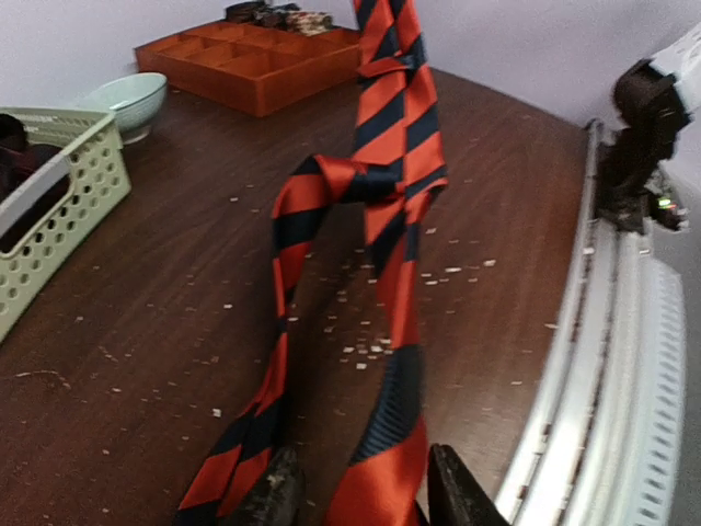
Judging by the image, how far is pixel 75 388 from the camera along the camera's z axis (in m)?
0.179

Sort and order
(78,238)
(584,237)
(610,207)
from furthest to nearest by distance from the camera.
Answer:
(610,207) > (584,237) > (78,238)

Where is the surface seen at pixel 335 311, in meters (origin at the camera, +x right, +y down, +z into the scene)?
(-0.016, 0.024, 0.236)

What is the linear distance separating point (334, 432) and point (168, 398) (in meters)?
0.099

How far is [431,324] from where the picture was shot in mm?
235

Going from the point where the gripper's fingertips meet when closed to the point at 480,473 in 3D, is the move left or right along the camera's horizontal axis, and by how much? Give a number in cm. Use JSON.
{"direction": "right", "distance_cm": 6.5}

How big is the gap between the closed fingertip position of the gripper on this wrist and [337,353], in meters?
0.125

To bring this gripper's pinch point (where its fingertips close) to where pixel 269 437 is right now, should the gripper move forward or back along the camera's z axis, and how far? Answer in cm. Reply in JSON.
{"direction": "forward", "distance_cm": 8.2}

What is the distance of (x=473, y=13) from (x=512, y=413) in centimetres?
61.0

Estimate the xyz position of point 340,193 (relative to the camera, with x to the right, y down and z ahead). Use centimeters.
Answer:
(-1.1, -4.2, 19.0)

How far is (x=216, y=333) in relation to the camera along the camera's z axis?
0.218 metres

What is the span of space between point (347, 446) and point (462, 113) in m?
0.423

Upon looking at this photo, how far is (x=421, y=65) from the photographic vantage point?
21.6 centimetres

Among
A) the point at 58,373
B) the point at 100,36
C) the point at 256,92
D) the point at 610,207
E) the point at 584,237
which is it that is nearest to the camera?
the point at 58,373

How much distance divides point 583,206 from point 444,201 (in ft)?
0.536

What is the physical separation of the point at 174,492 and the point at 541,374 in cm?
23.1

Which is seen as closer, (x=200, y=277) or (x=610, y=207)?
(x=200, y=277)

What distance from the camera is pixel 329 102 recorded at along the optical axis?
42.5 centimetres

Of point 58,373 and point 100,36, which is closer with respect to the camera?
point 58,373

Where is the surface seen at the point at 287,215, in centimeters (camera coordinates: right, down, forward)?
(-4.0, -3.1, 19.4)

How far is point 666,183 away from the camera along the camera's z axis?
38.6 cm

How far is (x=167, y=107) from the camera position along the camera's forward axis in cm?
41.0

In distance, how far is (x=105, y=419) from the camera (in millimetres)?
172

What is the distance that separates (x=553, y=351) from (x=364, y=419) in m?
0.138

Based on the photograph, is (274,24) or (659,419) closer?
(659,419)

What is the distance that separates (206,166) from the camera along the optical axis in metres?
0.327

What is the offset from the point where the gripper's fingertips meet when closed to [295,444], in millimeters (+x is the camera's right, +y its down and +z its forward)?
(-36, 39, 87)
